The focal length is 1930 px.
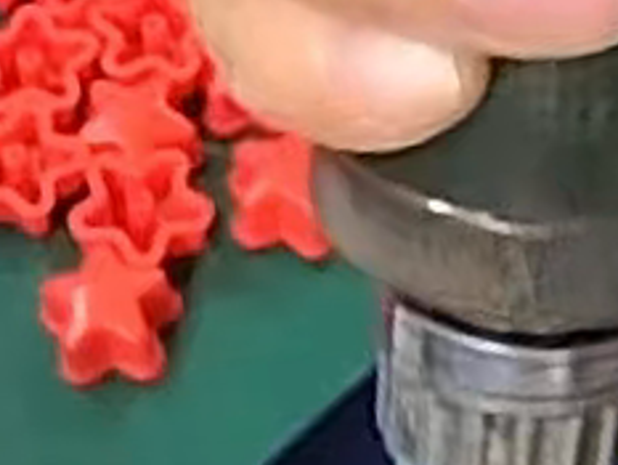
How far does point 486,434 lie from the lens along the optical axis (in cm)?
18.4

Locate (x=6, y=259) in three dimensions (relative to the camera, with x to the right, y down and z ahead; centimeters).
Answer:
(-5.9, 0.5, 37.1)

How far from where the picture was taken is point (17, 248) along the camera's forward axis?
371 mm

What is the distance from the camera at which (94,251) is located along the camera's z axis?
14.15 inches

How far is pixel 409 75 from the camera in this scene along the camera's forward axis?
0.511 ft

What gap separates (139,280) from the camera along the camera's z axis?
35.6 centimetres

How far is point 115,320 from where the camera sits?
13.80 inches

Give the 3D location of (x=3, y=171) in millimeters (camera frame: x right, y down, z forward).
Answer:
(-59, -12, 371)

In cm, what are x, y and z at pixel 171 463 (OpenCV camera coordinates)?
(-2.5, 4.2, 35.0)

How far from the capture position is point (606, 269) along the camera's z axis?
0.166 meters

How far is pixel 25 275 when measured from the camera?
0.369 metres

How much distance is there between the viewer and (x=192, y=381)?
1.177ft
